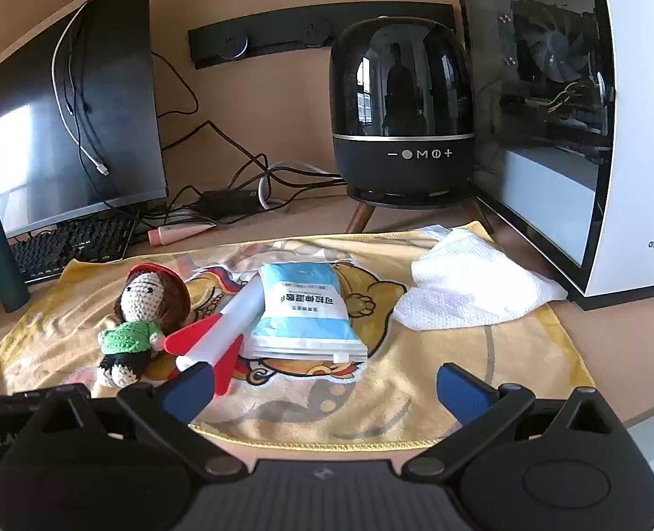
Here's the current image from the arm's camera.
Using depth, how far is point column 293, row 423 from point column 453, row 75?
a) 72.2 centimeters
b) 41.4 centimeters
b)
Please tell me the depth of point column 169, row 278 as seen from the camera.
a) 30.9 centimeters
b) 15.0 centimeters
a)
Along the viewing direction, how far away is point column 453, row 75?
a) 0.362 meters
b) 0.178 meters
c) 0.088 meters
a)
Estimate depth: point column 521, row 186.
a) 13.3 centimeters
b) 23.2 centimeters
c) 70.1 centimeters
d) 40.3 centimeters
d)
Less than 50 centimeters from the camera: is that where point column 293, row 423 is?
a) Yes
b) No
a)
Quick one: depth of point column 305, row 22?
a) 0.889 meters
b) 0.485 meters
b)
